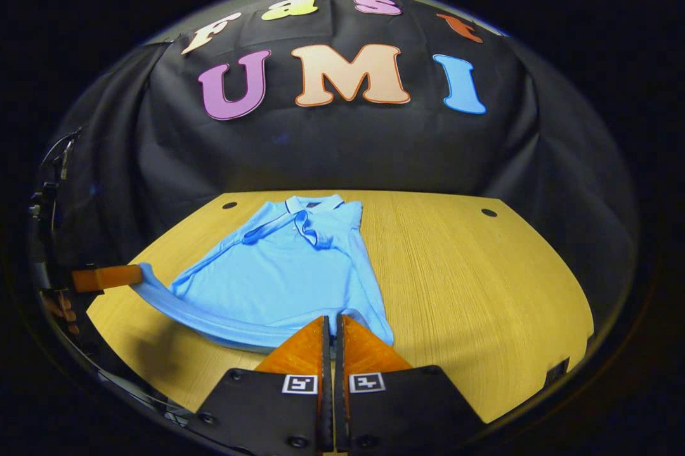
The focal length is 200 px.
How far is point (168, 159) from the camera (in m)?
0.59
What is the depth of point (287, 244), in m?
0.40
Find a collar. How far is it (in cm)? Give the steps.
Position in the image: (297, 203)
Edge pixels: (286, 205), (342, 202)
Span in pixels = √((342 − 286)² + (205 − 202)²) = 56 px
Physical span ≈ 16.3 cm
Depth = focal length × physical span / span in pixels = 200 × 16.3 / 56 = 58.2 cm
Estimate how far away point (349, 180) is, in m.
0.66
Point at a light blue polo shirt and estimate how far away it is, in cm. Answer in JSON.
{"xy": [285, 274], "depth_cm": 32.7}
